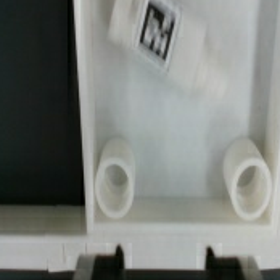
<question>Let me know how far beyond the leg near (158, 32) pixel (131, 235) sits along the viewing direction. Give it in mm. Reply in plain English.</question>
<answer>Approximately 31mm.</answer>
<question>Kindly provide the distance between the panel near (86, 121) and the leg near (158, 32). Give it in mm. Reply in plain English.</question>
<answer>Close to 69mm.</answer>
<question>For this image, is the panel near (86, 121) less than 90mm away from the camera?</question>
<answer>no</answer>
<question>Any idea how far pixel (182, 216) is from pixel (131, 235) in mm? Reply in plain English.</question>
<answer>The distance is about 47mm.</answer>
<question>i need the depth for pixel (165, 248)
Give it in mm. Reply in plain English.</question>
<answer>Looks like 225mm.</answer>
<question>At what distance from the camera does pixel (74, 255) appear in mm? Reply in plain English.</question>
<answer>Depth: 230mm.</answer>
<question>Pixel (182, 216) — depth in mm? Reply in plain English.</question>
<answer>I'd estimate 225mm.</answer>
